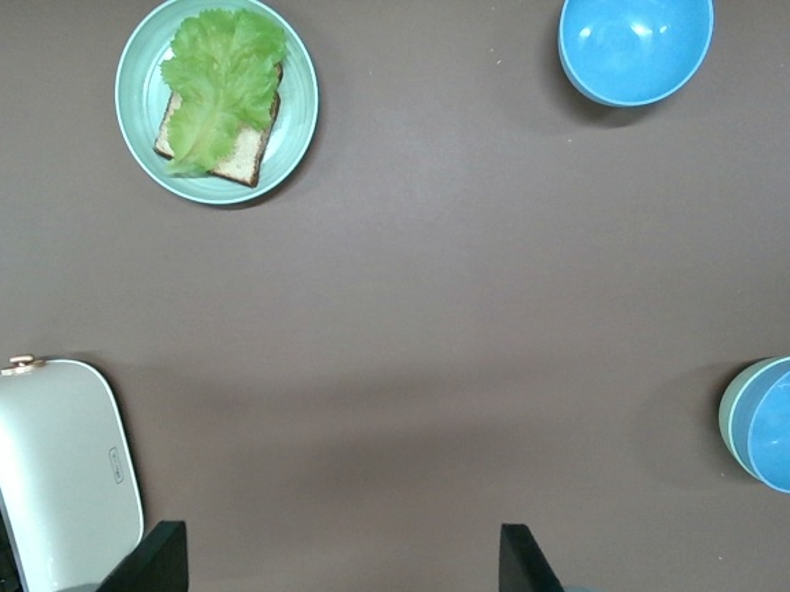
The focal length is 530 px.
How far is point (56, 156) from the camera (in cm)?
55.0
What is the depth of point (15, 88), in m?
0.541
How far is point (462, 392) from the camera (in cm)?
56.7
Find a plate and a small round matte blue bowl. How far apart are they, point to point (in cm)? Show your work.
Plate: pixel (143, 95), depth ≈ 53.0 cm
Small round matte blue bowl: pixel (766, 410), depth ≈ 54.9 cm
Offset across the image ≈ 71.6 cm
Depth offset = 54.9 - 53.0 = 1.9 cm
Distance = sqrt(offset across the image^2 + depth offset^2) = sqrt(71.6^2 + 1.9^2) = 71.6 cm
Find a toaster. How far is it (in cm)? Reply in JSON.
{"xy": [36, 473], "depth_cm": 43.4}
